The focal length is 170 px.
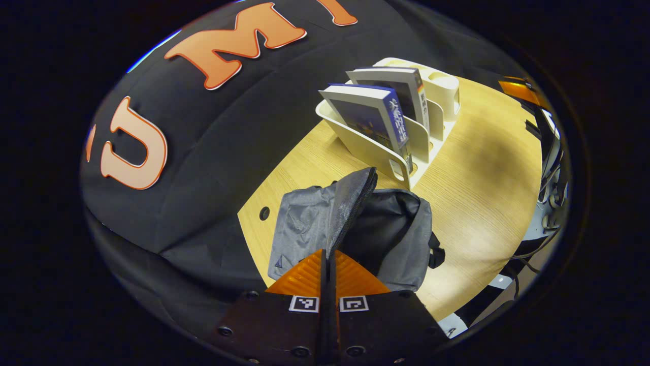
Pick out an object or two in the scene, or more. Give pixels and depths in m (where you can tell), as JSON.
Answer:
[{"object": "blue book", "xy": [370, 114], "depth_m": 0.230}, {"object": "white bookshelf", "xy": [365, 142], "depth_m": 0.298}, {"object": "grey schoolbag", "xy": [400, 239]}]

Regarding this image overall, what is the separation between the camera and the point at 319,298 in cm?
7.0

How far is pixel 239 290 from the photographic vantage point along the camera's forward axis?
618 millimetres

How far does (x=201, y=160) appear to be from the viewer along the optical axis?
40.4 cm

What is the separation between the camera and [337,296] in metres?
0.072

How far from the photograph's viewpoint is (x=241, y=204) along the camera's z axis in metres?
0.642

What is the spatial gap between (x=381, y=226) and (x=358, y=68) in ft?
1.304

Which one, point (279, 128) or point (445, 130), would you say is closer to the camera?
point (445, 130)

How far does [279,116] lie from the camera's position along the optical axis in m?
0.491

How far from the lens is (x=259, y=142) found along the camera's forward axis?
51.3cm

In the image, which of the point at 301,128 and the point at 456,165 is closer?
the point at 456,165

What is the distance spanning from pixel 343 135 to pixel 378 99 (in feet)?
0.621

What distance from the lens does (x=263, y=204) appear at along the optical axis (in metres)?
0.590

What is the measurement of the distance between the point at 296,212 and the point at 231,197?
0.330 meters

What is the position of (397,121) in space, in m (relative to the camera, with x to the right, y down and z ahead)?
(0.111, -0.110, 0.210)

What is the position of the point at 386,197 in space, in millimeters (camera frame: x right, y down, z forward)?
(128, 29, 314)

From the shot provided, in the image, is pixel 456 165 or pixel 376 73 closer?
pixel 376 73

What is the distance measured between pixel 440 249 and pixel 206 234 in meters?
0.853
